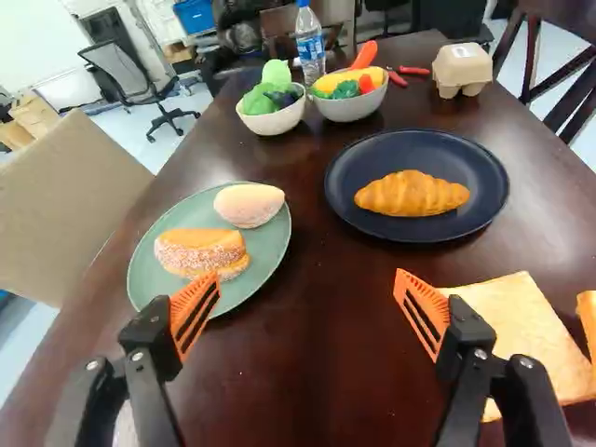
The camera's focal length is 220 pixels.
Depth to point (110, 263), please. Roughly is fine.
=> 0.37 meters
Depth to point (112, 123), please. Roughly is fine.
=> 3.14 meters
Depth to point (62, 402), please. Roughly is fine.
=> 0.08 meters
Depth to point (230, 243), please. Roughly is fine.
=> 0.28 meters
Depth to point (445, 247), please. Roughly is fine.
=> 0.27 meters
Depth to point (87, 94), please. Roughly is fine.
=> 3.45 meters
